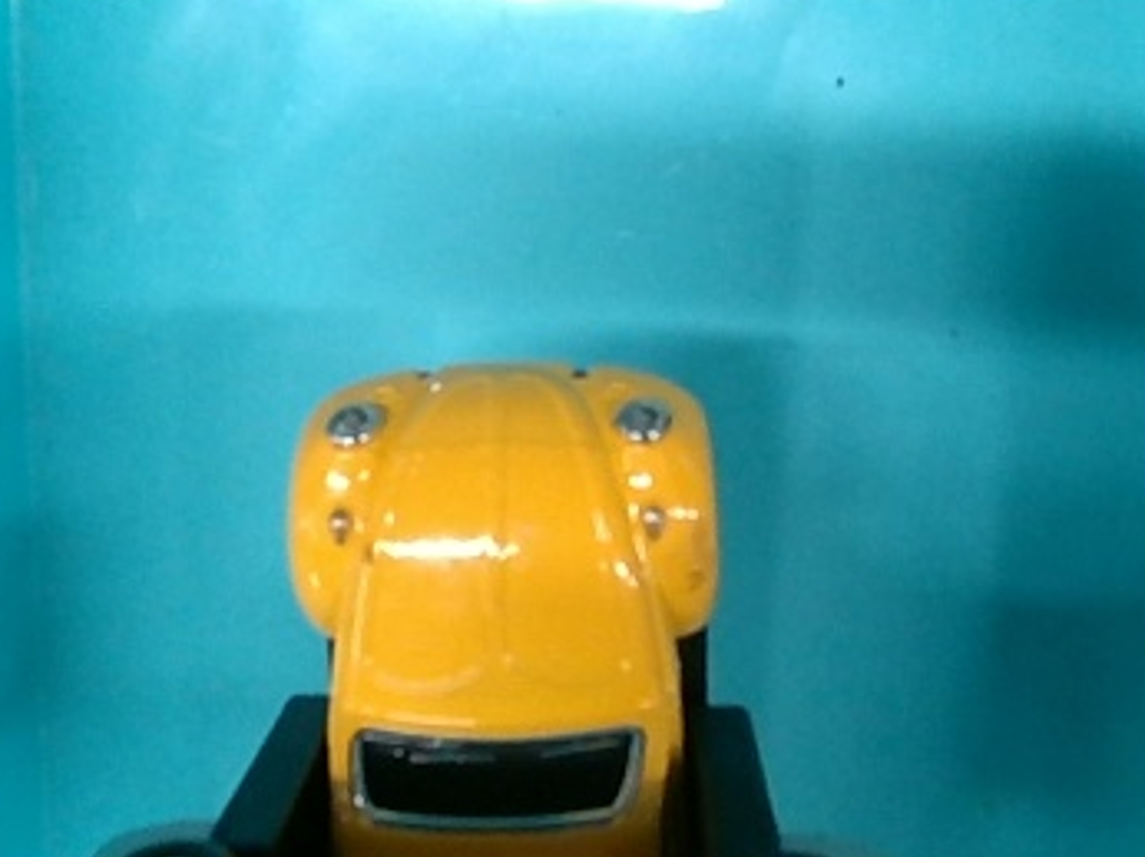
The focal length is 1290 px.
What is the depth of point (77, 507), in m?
0.227
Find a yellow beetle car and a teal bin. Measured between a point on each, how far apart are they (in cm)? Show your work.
Yellow beetle car: pixel (501, 521), depth ≈ 13.1 cm
Teal bin: pixel (1001, 4), depth ≈ 20.0 cm
Difference across the image ≈ 10.1 cm
Depth difference = 20.0 − 13.1 = 6.9 cm
Total distance = √(difference across the image² + depth difference²) = √(10.1² + 6.9²) = 12.2 cm
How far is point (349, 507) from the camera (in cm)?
13.6
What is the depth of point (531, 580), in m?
0.129
